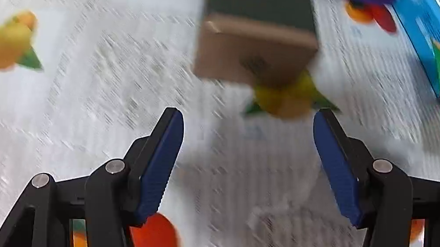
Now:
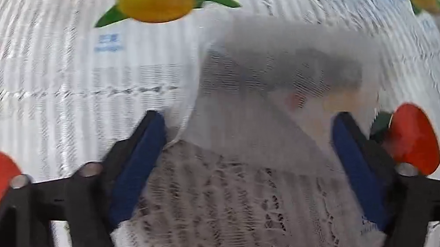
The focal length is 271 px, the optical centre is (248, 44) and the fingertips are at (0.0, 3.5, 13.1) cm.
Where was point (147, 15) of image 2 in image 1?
[278, 111]
